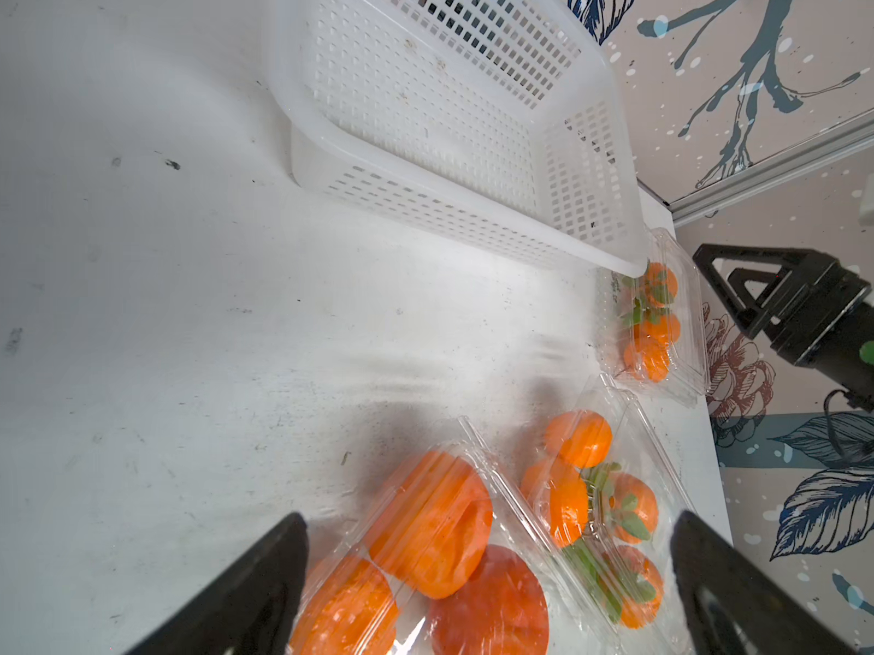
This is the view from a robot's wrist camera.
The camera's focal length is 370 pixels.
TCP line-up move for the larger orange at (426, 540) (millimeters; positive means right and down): [-33, 102]
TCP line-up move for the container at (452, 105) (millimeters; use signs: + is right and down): [-37, -101]
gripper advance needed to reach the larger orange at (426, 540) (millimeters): 65
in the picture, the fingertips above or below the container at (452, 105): below
